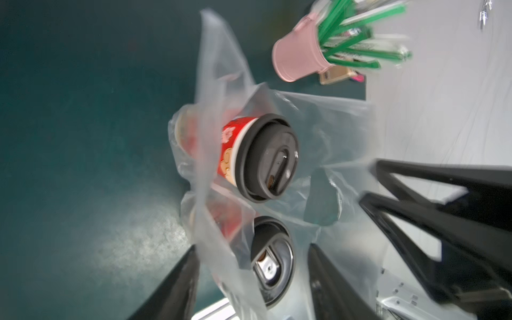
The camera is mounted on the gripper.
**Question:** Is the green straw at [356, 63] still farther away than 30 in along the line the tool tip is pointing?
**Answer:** nope

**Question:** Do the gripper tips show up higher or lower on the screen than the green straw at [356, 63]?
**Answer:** lower

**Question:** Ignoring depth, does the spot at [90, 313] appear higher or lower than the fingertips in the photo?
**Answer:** lower

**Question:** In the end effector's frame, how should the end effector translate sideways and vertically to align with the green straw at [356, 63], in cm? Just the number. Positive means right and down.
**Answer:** [18.3, -8.1]

